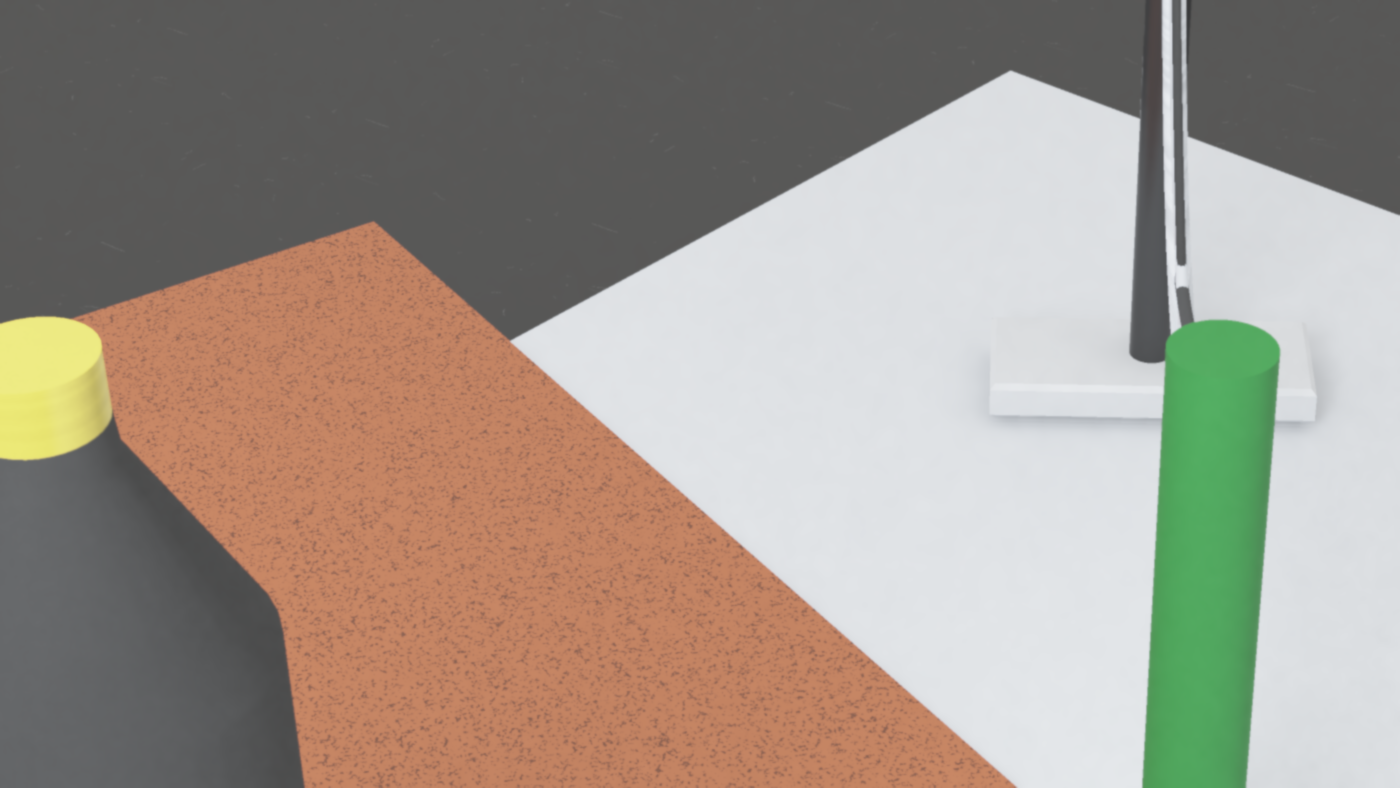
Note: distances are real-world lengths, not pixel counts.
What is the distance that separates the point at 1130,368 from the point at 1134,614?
13.6cm

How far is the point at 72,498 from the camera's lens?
62.7 centimetres

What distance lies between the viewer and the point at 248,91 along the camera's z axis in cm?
278.1

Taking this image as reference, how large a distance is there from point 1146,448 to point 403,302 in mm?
315

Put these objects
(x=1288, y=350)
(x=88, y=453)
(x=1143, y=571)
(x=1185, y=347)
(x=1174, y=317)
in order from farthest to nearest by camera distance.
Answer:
(x=1288, y=350), (x=1143, y=571), (x=1174, y=317), (x=1185, y=347), (x=88, y=453)

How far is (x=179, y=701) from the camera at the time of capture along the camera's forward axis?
0.638 m

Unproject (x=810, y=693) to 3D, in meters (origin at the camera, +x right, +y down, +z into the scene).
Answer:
(0.037, 0.101, 1.021)

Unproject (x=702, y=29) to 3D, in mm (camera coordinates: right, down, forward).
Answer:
(2, -343, 2856)

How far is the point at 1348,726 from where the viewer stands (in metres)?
0.999

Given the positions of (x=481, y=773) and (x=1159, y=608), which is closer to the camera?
(x=1159, y=608)

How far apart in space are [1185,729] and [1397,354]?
1.262ft

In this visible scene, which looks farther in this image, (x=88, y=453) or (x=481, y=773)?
(x=481, y=773)

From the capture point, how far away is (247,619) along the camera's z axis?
0.659 m

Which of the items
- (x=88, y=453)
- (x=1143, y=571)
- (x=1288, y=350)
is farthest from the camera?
(x=1288, y=350)

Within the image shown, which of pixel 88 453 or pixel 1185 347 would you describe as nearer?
pixel 88 453

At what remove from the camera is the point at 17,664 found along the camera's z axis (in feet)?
2.063

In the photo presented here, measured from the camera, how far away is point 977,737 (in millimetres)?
1001

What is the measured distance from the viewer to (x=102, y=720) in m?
0.631

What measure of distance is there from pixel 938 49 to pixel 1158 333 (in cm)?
167.6

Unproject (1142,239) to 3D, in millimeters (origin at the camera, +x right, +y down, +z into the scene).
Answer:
(166, -58, 1134)

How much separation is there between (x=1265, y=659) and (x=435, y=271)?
152.9cm

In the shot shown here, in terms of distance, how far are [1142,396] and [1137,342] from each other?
23 mm

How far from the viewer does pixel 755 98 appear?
8.964 feet
